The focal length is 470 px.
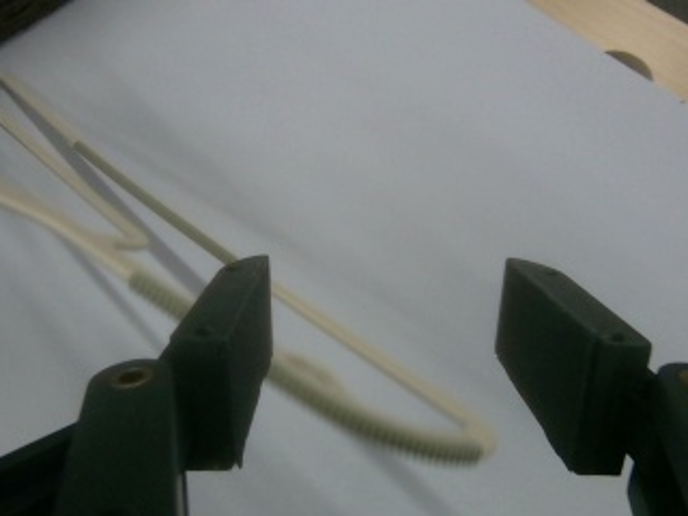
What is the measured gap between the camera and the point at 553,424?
80 millimetres

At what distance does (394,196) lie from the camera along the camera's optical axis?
1.009 feet

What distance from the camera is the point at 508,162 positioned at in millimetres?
316

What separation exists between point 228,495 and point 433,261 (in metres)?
0.17

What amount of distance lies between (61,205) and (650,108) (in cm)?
41.2

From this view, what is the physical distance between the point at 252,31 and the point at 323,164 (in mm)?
134

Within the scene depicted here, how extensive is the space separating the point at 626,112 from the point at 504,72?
90 mm

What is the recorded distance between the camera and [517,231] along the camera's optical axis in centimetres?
29.8

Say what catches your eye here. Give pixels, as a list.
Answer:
- hanger (158, 203)

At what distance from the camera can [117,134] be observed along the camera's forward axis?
32.7 centimetres

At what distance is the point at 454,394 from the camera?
0.26 meters

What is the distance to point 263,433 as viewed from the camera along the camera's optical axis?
0.26 meters

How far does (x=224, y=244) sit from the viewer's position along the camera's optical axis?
0.972ft

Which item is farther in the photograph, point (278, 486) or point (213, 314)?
point (278, 486)

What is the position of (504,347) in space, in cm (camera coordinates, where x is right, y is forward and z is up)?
(3.4, 10.1, -1.9)

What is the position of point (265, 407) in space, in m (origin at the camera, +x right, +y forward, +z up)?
(-0.044, 0.261, -0.083)

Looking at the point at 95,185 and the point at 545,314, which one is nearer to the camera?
the point at 545,314

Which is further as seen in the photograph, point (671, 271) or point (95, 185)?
point (95, 185)
